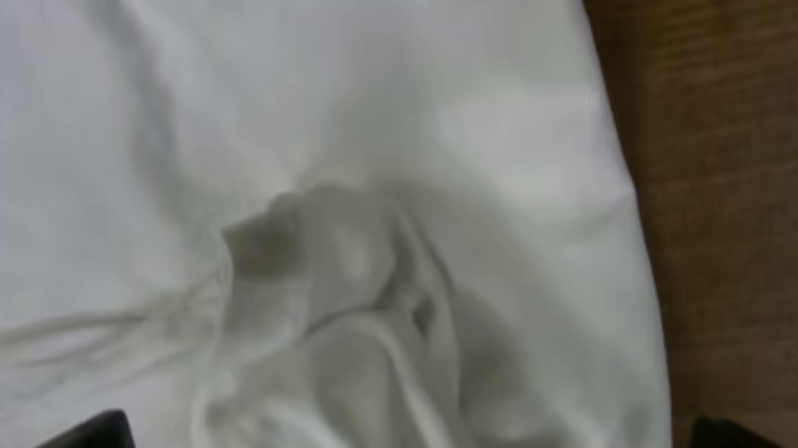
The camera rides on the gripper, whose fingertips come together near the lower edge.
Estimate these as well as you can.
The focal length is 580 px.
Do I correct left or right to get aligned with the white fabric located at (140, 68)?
left
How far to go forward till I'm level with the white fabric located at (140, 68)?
112 mm
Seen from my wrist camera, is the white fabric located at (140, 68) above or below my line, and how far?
up by 42 mm
